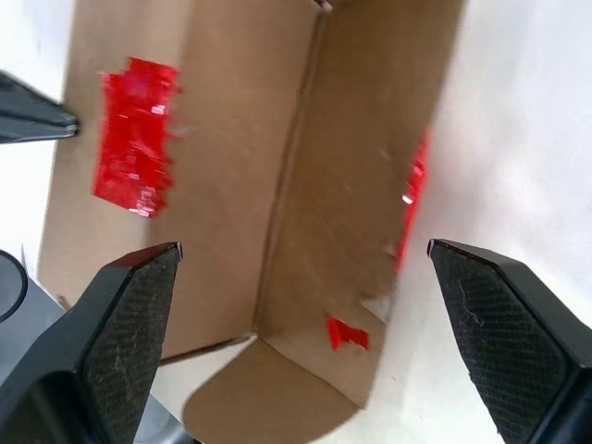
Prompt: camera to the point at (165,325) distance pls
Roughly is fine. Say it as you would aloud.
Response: Ninety-two millimetres

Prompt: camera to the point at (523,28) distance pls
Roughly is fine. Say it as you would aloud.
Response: One hundred twenty-three millimetres

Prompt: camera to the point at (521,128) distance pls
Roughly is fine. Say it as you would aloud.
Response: One hundred twenty-five millimetres

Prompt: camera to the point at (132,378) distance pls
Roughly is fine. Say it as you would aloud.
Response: Seventy millimetres

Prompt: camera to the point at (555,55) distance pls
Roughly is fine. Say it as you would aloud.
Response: One hundred eighteen millimetres

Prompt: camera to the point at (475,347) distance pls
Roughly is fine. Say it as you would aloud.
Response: Eighty millimetres

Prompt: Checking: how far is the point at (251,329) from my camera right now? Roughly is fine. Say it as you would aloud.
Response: One hundred eighty-seven millimetres

